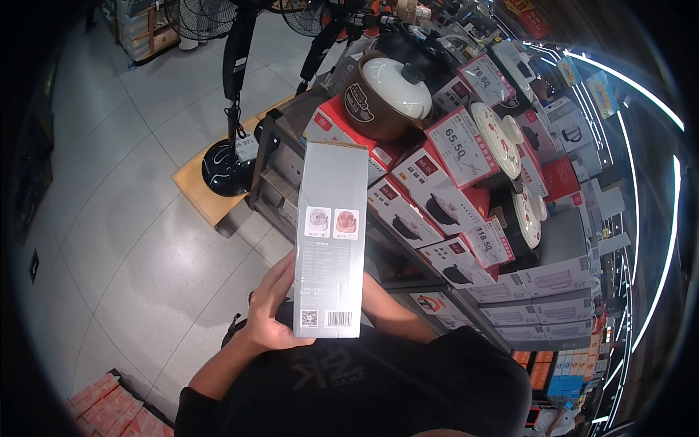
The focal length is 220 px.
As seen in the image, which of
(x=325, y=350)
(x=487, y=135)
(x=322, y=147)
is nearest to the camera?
(x=322, y=147)

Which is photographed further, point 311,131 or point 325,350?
point 311,131

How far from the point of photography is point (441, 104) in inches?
20.93

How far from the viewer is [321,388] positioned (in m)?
0.191

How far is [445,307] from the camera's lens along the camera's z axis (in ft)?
3.188

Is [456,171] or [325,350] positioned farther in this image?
[456,171]

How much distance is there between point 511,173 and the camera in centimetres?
40.3

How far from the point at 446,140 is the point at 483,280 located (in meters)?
0.444

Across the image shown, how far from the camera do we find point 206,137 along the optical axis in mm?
1177

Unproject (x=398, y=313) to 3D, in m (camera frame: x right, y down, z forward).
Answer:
(0.085, 0.176, 0.403)

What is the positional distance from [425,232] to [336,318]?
0.425 m

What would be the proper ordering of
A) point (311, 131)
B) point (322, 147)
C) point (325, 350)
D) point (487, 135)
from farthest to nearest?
point (311, 131) → point (487, 135) → point (325, 350) → point (322, 147)

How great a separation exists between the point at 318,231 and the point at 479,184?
16.82 inches

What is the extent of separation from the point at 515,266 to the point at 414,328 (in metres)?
0.410

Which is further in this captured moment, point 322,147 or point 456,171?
point 456,171

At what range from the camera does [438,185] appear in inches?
18.15

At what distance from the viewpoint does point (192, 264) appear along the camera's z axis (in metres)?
0.985

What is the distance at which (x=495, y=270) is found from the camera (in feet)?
1.801

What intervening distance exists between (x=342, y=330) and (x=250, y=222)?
46.78 inches

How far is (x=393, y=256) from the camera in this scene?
1056 millimetres

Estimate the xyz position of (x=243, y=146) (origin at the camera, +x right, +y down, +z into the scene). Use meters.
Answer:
(-0.621, -0.424, 1.090)

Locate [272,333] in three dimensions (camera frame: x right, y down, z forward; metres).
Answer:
(-0.104, 0.141, 0.246)

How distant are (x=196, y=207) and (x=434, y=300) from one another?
126.8 centimetres
